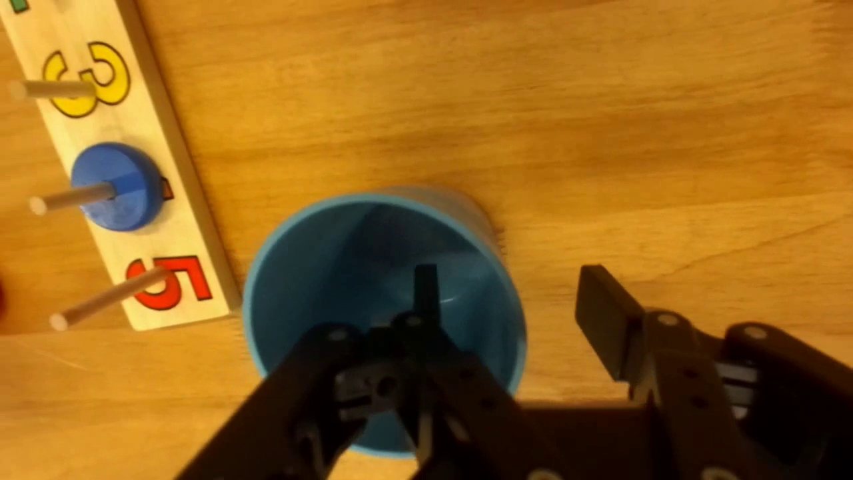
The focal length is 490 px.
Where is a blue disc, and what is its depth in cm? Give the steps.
Position in the image: (110, 162)
Edge pixels: (100, 143), (135, 228)
Apparent size = √((135 - 100)² + (228 - 143)²) = 92 px
True size ≈ 3.7 cm
Distance from the camera = focal length × true size / apparent size = 490 × 3.7 / 92 = 19.7 cm
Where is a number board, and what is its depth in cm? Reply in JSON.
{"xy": [78, 39], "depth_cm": 20.2}
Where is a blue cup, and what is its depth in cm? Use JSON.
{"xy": [338, 257], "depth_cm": 18.8}
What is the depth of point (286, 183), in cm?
21.4
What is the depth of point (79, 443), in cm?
28.1
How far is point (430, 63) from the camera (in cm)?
19.0
